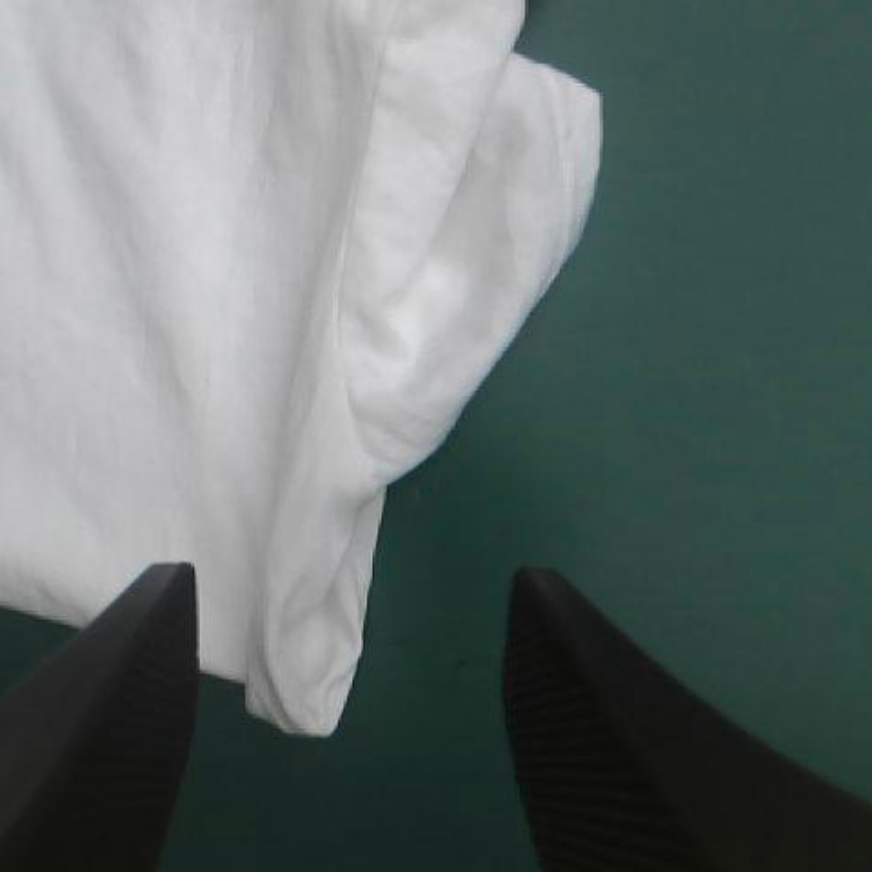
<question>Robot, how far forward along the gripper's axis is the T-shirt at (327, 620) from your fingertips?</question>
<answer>Projected onto the approach axis, the distance from the fingertips to the T-shirt at (327, 620) comes to 117mm.</answer>
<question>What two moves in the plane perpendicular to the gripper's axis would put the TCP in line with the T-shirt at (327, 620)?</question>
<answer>The sideways and vertical offset from the gripper's axis to the T-shirt at (327, 620) is 6mm left and 80mm down.</answer>
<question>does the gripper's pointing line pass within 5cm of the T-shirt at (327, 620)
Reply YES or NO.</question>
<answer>NO.</answer>
